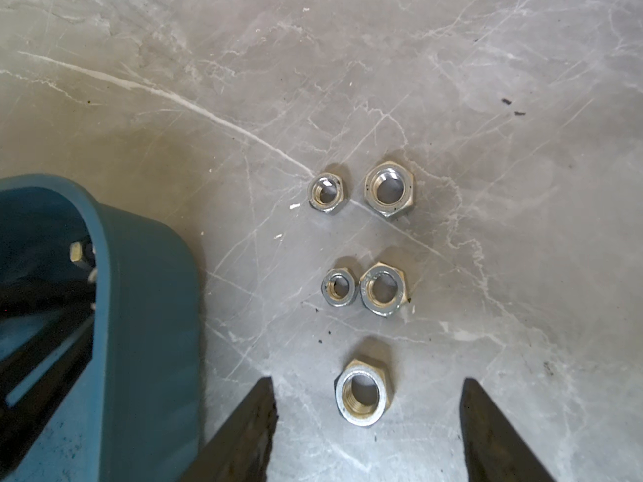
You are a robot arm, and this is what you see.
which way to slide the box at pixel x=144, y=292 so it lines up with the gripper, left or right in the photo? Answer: Right.
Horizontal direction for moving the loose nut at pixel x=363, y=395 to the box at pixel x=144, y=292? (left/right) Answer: Left.
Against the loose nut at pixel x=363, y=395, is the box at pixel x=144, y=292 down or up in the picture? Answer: Up.
